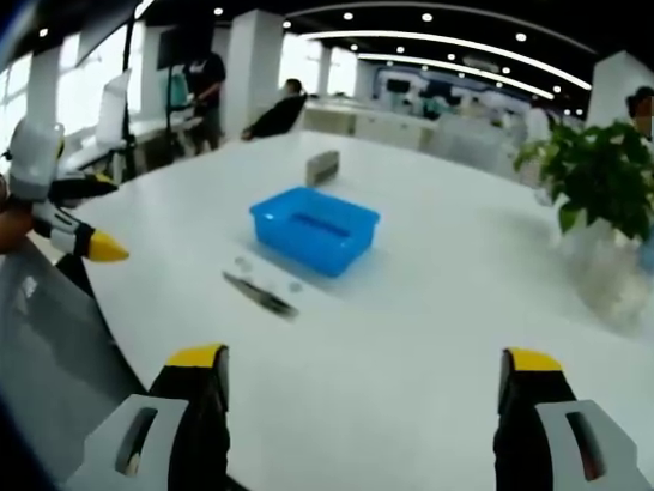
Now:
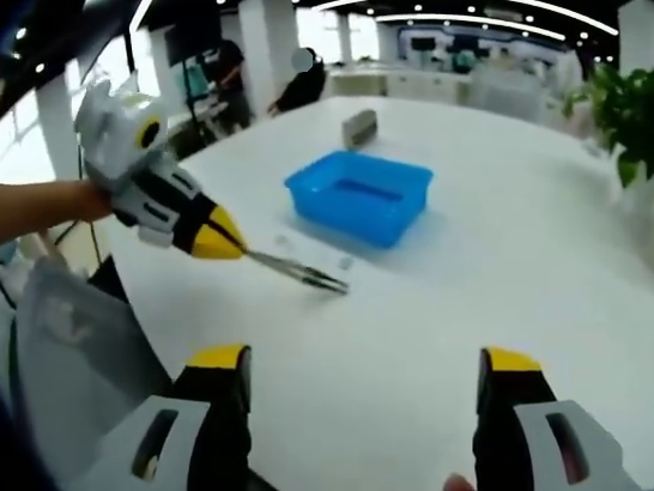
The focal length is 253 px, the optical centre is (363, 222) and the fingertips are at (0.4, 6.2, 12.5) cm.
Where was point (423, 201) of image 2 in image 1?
[369, 240]
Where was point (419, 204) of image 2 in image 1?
[366, 241]
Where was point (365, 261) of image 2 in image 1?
[313, 287]
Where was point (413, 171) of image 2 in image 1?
[363, 213]
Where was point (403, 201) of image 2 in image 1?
[351, 238]
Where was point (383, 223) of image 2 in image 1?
[332, 255]
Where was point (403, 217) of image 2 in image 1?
[350, 252]
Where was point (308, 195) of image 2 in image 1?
[267, 223]
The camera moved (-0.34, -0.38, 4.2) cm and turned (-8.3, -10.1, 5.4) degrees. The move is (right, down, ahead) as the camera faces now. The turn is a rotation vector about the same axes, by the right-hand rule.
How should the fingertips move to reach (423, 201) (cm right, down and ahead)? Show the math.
Same point in image 1: (369, 240)
Lens distortion: small
Corrected for the turn = (369, 240) rotated by (8.3, 10.1, -5.4) degrees = (414, 200)
Disparity in x = 414 − 423 = -9 px, too small to triangulate
Depth by eye ≈ 33.1 cm
Right of the camera ≈ 8.0 cm
Down from the camera ≈ -2.7 cm
Offset = (right, down, depth) − fingertips = (8.0, -2.7, 33.1) − (0.4, 6.2, 12.5) = (7.6, -8.9, 20.6) cm
Between the fingers? no
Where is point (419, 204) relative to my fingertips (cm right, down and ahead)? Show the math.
Same point in image 1: (366, 241)
Lens distortion: small
Corrected for the turn = (366, 241) rotated by (8.3, 10.1, -5.4) degrees = (411, 202)
Disparity in x = 411 − 419 = -8 px, too small to triangulate
Depth by eye ≈ 32.3 cm
Right of the camera ≈ 7.3 cm
Down from the camera ≈ -2.4 cm
Offset = (right, down, depth) − fingertips = (7.3, -2.4, 32.3) − (0.4, 6.2, 12.5) = (6.9, -8.6, 19.8) cm
Between the fingers? no
